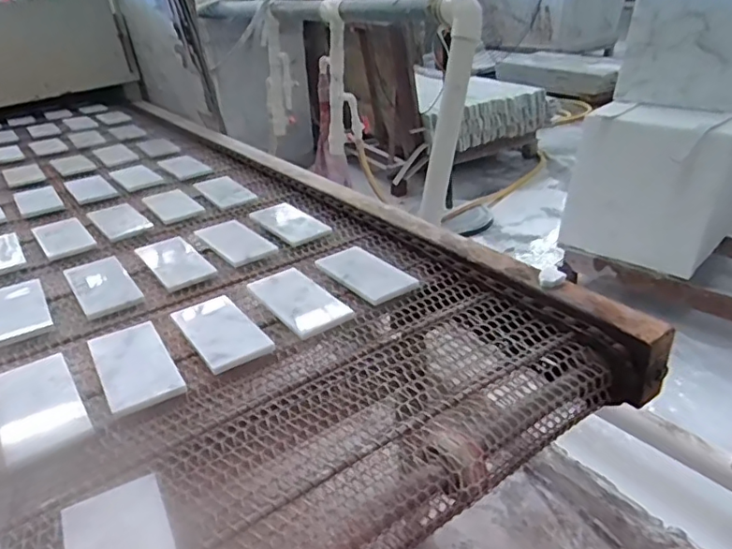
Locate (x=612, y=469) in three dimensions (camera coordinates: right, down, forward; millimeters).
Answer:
(619, 490, 1417)

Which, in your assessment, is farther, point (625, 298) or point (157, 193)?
point (625, 298)

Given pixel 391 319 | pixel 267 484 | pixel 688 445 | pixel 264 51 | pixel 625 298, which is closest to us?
pixel 267 484

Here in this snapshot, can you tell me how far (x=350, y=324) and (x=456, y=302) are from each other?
14.3cm

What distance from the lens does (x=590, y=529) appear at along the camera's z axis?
1.208 metres

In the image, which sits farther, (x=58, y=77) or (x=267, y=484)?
(x=58, y=77)

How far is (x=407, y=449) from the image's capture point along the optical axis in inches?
20.60

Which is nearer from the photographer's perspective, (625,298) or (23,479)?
(23,479)

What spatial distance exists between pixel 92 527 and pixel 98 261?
493mm

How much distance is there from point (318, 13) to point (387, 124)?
0.829 meters

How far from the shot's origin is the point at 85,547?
16.74 inches

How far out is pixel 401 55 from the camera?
2.421 meters

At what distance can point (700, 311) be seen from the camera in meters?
1.826

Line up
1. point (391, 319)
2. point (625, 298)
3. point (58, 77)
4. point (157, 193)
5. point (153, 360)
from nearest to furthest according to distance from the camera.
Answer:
point (153, 360) → point (391, 319) → point (157, 193) → point (58, 77) → point (625, 298)

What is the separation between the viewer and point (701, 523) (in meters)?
1.265

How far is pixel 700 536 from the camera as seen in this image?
50.13 inches

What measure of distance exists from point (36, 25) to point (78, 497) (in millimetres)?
1656

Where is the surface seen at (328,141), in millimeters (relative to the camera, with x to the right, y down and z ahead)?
(-155, -541, 2308)

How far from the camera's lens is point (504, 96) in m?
2.674

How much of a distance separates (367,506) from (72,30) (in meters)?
1.786

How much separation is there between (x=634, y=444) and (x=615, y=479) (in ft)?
0.385

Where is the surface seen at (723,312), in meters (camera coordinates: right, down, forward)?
(1.077, 0.114, 1.703)

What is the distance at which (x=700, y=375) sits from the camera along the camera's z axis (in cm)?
157.8
